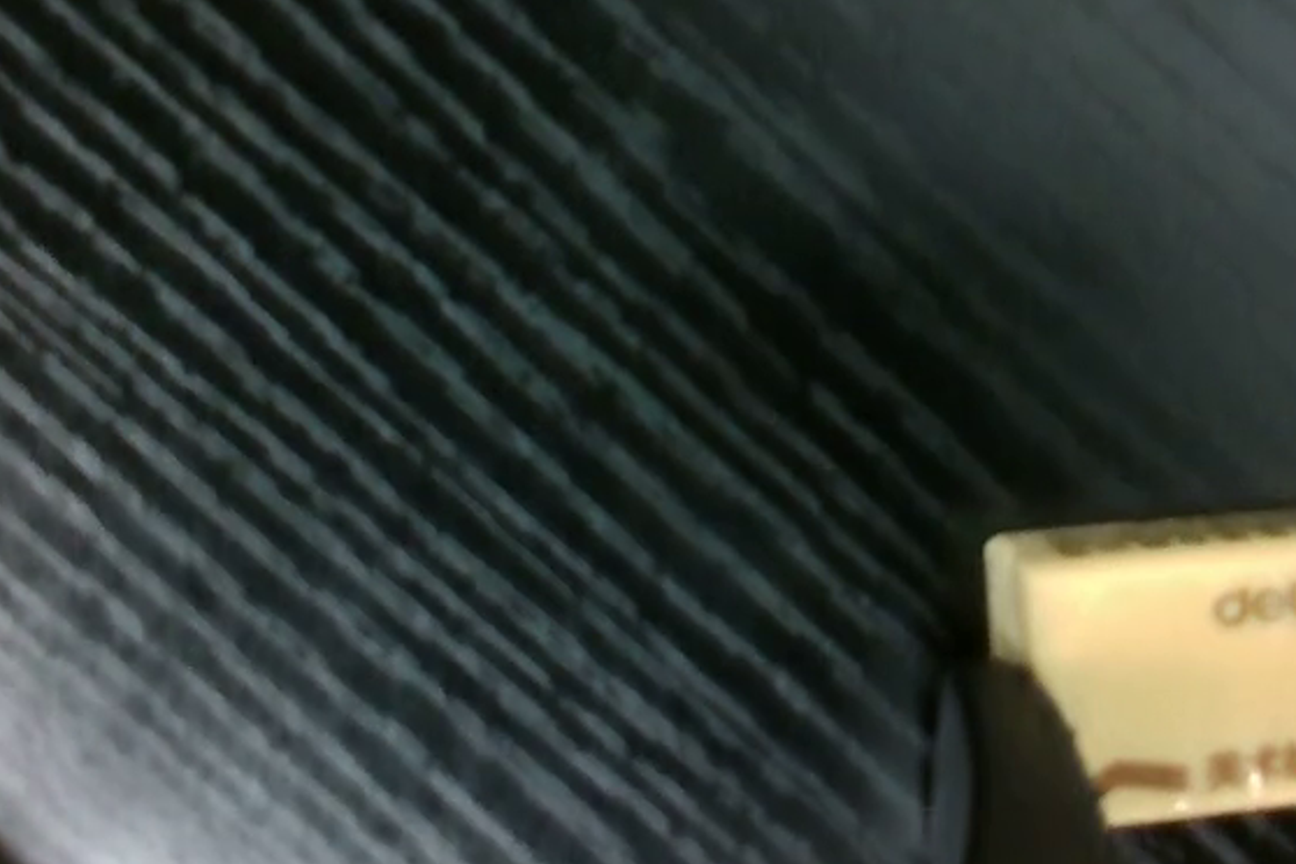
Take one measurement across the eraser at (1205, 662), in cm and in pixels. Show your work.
True span ~ 2.4 cm
Endpoints: (1192, 518), (1219, 814)
Span in pixels = sqrt((1219 - 1192)**2 + (814 - 518)**2) = 297 px
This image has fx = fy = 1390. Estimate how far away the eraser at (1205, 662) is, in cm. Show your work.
Depth = focal length * true span / span in pixels = 1390 * 2.4 / 297 = 11.2 cm
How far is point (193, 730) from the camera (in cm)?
11.9
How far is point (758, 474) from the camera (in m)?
0.118
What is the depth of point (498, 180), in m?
0.115
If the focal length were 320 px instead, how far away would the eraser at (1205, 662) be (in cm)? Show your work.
Depth = focal length * true span / span in pixels = 320 * 2.4 / 297 = 2.6 cm
